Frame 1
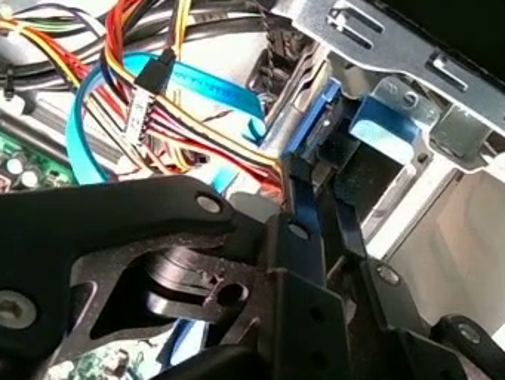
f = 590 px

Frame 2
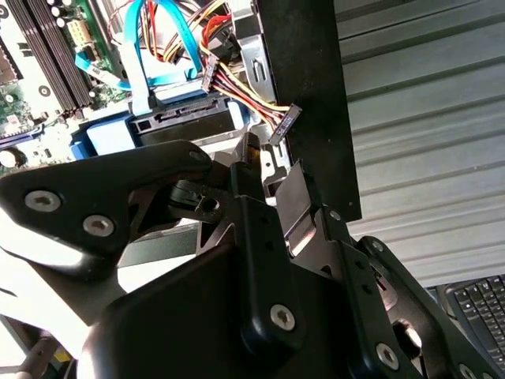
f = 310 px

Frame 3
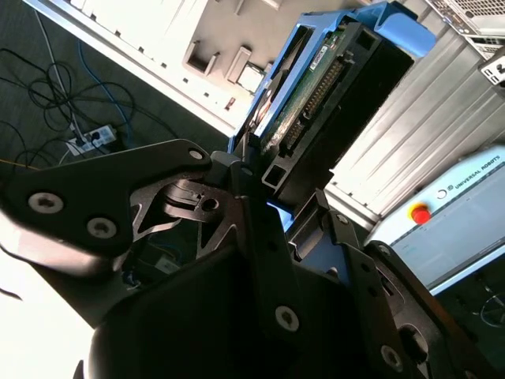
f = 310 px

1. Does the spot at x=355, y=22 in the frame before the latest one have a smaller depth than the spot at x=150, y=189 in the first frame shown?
no
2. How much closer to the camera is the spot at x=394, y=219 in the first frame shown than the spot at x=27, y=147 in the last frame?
106.5 centimetres
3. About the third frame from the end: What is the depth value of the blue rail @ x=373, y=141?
about 14.7 centimetres
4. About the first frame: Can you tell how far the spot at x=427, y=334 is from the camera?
about 11.3 centimetres
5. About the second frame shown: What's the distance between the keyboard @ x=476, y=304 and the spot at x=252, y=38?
about 64.4 centimetres
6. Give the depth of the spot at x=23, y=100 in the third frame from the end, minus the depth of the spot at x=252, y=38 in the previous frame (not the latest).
15.5 centimetres
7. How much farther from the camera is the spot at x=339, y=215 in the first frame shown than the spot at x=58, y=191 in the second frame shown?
6.9 centimetres
